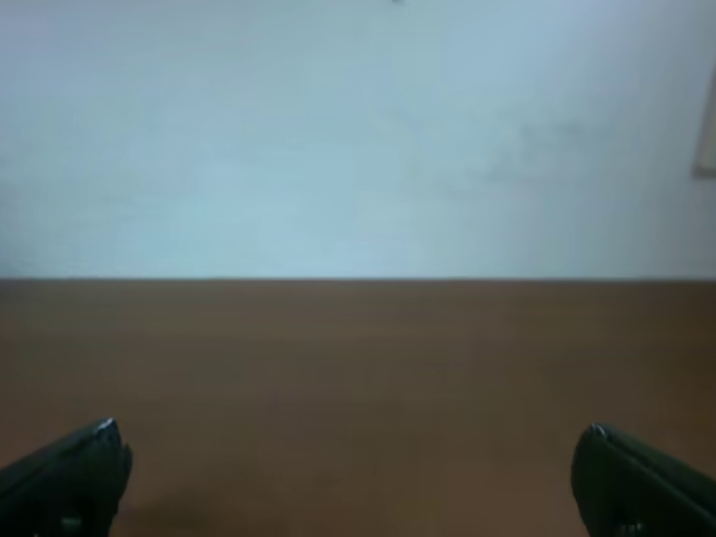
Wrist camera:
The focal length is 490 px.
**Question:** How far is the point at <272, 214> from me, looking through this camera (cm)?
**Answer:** 63

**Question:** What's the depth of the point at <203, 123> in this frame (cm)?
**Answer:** 59

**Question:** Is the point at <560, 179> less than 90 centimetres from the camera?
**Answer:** Yes.

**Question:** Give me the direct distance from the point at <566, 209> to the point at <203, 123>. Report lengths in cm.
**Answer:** 46

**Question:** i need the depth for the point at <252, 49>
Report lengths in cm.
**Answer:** 55

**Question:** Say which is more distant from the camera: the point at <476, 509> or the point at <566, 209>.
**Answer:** point at <566, 209>

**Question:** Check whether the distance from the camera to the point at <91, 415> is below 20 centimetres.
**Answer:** No.

